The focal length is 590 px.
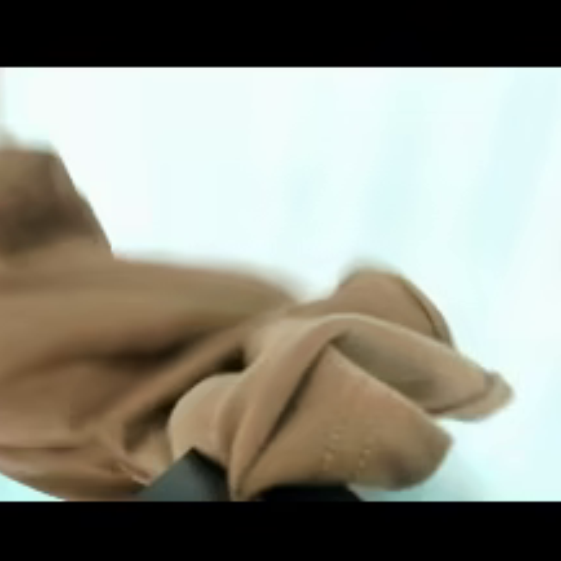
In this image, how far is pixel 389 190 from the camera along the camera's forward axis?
0.451 m

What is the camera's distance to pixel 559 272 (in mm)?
389

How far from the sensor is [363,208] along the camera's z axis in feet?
1.517

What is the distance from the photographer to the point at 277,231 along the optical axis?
50.6 cm

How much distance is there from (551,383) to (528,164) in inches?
5.57

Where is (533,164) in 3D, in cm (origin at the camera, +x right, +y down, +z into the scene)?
(16.0, -7.3, 39.5)

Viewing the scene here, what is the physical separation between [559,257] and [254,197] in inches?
9.40

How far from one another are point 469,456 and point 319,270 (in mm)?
176

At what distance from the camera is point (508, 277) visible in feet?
1.335

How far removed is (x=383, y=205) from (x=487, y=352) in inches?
5.10

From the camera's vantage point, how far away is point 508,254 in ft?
1.334

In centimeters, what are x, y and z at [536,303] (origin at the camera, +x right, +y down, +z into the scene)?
(16.5, 1.6, 39.8)

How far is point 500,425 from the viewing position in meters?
0.408

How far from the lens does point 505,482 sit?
1.325 ft

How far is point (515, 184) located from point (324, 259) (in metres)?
0.148

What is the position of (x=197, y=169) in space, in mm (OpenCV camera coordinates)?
(-74, -99, 533)

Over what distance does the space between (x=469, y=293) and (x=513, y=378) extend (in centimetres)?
6.4

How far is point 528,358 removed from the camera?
0.400 metres
